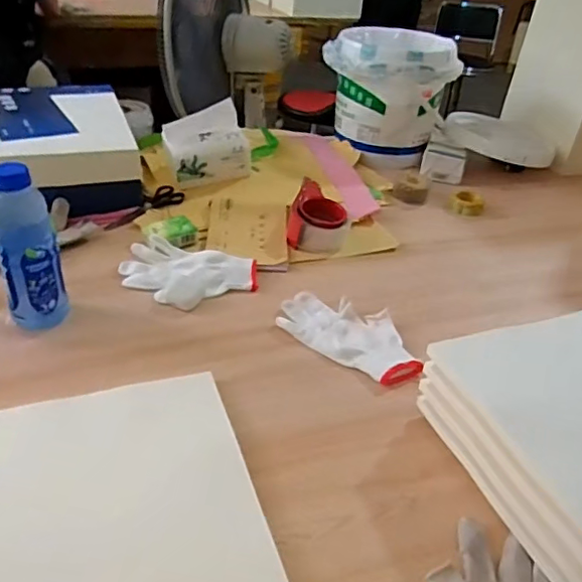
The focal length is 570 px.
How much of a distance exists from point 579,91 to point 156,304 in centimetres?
103.7

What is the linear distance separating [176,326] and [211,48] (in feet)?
2.627

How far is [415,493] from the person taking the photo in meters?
0.552

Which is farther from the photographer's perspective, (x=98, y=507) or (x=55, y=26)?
(x=55, y=26)

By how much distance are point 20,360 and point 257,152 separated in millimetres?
639

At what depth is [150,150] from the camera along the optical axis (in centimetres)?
110.9

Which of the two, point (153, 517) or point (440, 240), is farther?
point (440, 240)

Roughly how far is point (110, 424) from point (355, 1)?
2.544 metres

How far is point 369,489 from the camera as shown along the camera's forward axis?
1.800ft

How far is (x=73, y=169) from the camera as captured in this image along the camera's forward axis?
882 mm

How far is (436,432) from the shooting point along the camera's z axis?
61.5 cm

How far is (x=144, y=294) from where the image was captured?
781 millimetres

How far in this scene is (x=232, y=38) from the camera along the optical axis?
1270mm

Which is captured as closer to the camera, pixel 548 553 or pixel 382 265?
pixel 548 553

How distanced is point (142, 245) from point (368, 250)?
358 mm

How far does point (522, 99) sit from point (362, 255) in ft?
2.503

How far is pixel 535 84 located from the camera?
4.420 feet

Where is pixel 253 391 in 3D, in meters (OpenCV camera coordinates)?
(-0.043, 0.113, 0.644)

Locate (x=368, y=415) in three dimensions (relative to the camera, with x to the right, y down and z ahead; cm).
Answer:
(8.5, 13.7, 62.7)

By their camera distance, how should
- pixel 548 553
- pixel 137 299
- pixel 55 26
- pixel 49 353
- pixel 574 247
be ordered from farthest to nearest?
pixel 55 26 > pixel 574 247 > pixel 137 299 > pixel 49 353 > pixel 548 553

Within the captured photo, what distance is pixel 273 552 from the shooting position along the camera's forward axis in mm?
480

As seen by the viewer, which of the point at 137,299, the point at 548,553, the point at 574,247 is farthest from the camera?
the point at 574,247

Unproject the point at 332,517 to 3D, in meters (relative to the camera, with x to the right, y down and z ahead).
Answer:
(0.038, 0.208, 0.524)
